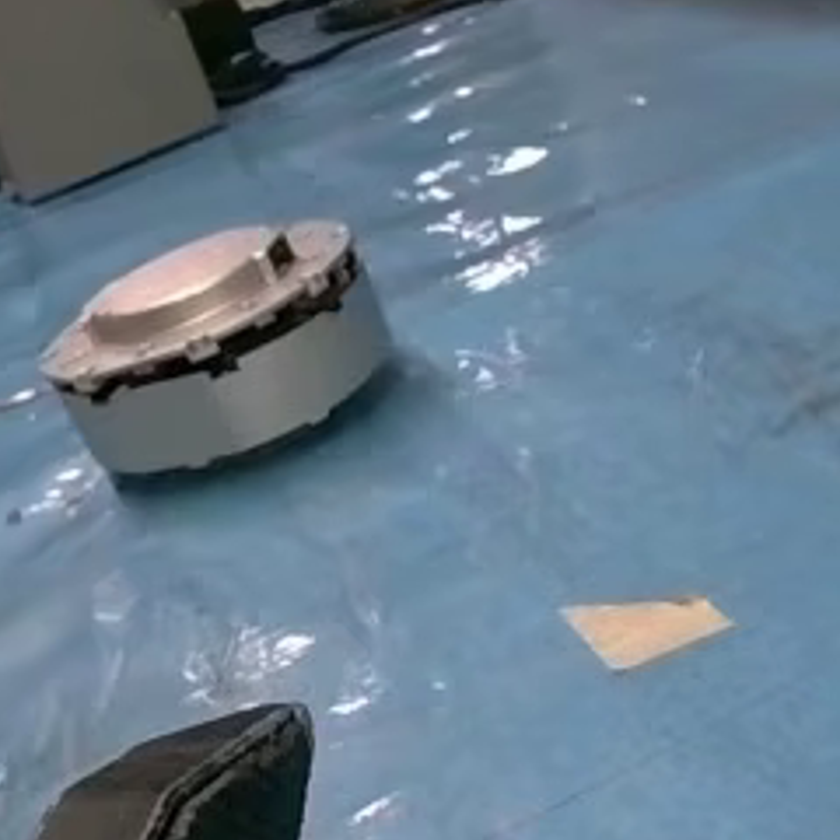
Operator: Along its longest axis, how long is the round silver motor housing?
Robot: 8.5 cm
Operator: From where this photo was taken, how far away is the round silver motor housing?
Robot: 34.0 cm
